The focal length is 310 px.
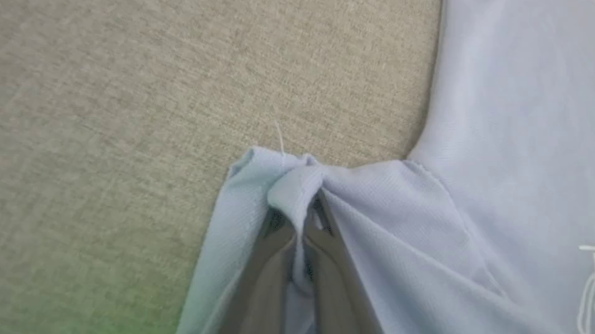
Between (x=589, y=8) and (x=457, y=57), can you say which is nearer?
(x=457, y=57)

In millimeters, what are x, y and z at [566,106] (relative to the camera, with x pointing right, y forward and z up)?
(151, 171, 34)

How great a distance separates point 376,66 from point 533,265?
0.354ft

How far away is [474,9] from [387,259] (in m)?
0.145

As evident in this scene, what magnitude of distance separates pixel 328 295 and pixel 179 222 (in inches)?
1.87

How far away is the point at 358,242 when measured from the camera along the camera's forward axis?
0.346ft

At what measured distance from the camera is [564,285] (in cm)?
13.1

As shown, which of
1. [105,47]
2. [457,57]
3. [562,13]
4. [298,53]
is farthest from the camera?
[562,13]

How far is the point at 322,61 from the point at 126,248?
9.4 centimetres

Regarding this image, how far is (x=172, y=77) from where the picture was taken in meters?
0.099

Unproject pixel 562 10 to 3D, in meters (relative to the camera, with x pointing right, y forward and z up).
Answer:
(0.175, 0.198, 0.103)

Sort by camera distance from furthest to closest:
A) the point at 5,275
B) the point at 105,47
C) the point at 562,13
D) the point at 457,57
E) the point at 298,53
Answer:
the point at 562,13 > the point at 457,57 > the point at 298,53 > the point at 105,47 > the point at 5,275

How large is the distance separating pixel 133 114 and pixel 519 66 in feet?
0.623

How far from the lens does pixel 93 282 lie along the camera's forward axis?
77 mm

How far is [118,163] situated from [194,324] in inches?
2.00

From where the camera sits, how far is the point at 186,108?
97 millimetres

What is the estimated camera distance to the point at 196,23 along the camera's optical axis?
0.356 feet

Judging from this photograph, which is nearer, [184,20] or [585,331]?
[184,20]

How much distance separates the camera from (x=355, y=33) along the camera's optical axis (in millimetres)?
131

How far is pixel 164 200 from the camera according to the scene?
0.287 feet

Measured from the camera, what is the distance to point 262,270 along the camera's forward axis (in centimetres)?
7.1

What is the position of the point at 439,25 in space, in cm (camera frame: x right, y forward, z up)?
(7.1, 15.4, 7.1)

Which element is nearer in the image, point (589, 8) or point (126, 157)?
point (126, 157)
